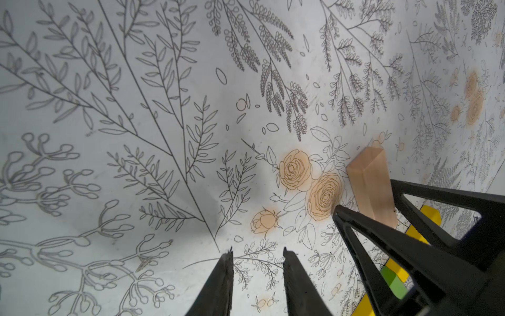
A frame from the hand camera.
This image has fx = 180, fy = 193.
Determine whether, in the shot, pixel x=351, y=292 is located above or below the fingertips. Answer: below
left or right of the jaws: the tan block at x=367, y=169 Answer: right
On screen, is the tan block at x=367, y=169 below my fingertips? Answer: no
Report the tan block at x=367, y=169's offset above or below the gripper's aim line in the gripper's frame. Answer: up by 0.7 inches
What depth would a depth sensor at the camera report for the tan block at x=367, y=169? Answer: 5.4 inches
